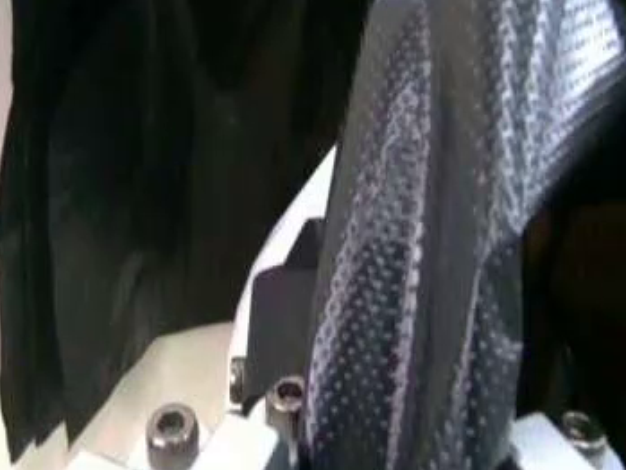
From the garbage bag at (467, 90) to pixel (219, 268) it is fourteen inches.
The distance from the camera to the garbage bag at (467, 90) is three inches.
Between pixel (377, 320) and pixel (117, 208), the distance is eleven inches.
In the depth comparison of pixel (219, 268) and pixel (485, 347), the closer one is pixel (485, 347).
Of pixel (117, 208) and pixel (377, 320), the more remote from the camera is pixel (117, 208).
